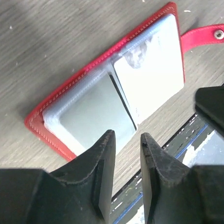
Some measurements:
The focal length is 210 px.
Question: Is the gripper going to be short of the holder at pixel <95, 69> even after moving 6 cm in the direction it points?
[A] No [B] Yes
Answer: [A] No

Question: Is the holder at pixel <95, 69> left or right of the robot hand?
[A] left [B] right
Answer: [A] left

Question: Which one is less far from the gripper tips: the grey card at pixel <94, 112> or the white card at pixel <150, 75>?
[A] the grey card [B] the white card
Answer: [A] the grey card

